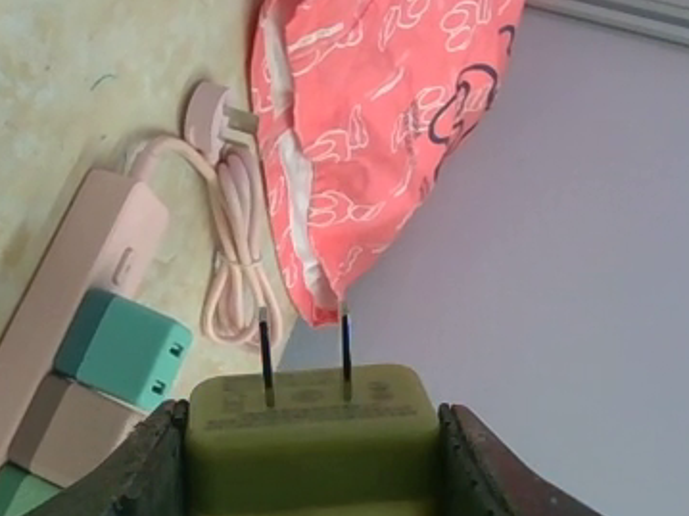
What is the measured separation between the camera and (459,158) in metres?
0.845

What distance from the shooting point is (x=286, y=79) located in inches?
21.18

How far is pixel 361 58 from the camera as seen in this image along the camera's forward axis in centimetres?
56.8

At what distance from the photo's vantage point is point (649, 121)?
0.819m

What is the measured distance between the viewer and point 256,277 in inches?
21.59

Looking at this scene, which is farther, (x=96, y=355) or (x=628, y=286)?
(x=628, y=286)

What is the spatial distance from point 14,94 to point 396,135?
1.304ft

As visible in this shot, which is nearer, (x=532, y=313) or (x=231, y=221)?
(x=231, y=221)

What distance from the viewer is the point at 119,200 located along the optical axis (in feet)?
1.219

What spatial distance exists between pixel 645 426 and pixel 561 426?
0.074 metres

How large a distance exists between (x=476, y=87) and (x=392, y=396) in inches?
25.51

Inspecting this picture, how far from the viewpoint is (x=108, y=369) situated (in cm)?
34.6

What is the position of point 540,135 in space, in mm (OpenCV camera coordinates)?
(193, -121, 836)

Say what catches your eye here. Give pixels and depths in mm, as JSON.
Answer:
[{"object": "pink power strip", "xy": [64, 304], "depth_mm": 358}, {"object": "plug", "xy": [313, 457], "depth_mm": 125}]

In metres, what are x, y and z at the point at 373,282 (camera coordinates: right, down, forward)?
(0.028, 0.026, 0.833)

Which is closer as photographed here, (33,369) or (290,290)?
(33,369)

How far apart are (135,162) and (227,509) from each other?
0.976 feet

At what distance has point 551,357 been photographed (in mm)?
786
